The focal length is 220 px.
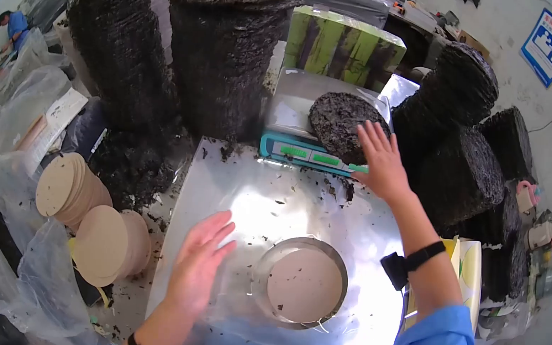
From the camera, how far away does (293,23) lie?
50.9cm

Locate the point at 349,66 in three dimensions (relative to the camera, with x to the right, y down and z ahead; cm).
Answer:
(22.9, -33.2, 59.8)

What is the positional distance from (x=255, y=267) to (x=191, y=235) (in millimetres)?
147

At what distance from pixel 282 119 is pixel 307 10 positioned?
1.146ft

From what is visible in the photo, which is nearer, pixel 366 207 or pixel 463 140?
pixel 463 140

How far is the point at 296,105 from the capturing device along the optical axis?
50.2 centimetres

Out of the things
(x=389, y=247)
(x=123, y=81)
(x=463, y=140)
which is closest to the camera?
(x=463, y=140)

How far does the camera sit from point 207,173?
1.635 feet

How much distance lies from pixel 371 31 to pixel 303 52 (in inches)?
8.73

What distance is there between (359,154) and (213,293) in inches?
15.40

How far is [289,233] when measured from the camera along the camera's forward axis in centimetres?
44.7

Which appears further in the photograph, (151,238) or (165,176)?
(165,176)

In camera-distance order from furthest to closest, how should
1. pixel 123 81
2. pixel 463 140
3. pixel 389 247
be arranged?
pixel 389 247 > pixel 123 81 > pixel 463 140

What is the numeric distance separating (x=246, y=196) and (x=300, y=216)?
130 millimetres

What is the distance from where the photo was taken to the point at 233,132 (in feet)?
1.74

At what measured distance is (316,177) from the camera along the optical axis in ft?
1.73

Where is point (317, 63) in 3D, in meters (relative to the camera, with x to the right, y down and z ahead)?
(0.131, -0.347, 0.627)

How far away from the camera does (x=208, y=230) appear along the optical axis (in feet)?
0.96

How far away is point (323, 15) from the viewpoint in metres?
0.49

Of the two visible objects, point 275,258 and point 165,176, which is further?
point 165,176

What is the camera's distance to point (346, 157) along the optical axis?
42.4 centimetres

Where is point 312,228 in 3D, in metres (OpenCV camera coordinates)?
(0.079, 0.124, 0.465)

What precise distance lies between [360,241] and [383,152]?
21.6 centimetres
